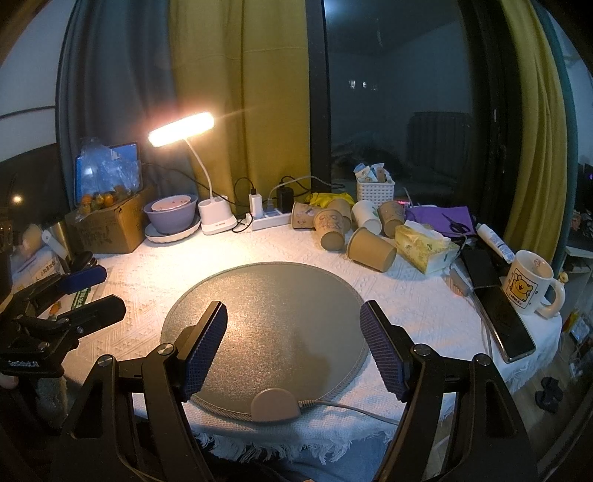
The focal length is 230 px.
> Nearer to camera: the white paper cup near 367,217, or the lit desk lamp near 182,128?
lit desk lamp
> Can you measure the cardboard box near 111,226 to the spot at 280,143? Report lengths in cm.
51.2
> How far from the camera would you say the spot at 205,332 is? Report lengths in cm.
8.6
